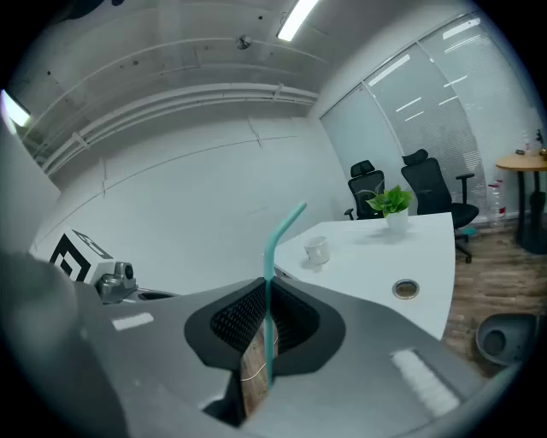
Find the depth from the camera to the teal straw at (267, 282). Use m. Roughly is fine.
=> The depth is 0.10 m.
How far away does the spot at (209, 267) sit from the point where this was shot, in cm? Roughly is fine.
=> 157 cm, roughly.
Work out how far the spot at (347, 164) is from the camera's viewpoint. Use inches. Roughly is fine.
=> Close to 82 in.
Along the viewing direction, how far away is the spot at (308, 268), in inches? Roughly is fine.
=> Somewhere near 19 in.
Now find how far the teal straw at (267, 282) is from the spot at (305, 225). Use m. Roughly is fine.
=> Somewhere around 2.09 m.
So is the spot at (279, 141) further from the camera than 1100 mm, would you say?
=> yes
